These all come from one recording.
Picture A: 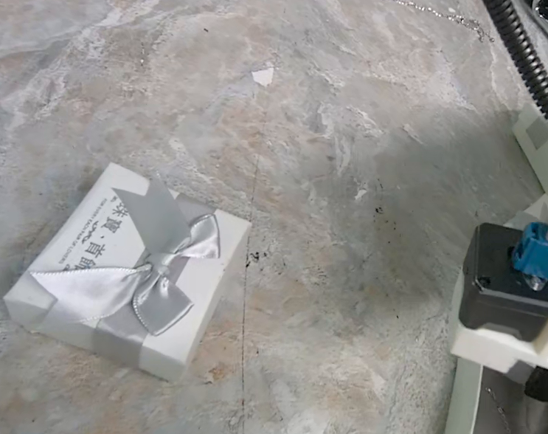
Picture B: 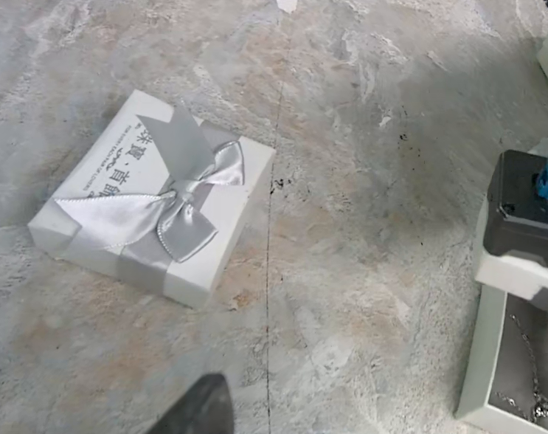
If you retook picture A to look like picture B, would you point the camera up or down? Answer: down
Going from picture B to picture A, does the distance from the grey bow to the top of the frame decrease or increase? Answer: increase
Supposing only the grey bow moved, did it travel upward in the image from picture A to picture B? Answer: yes
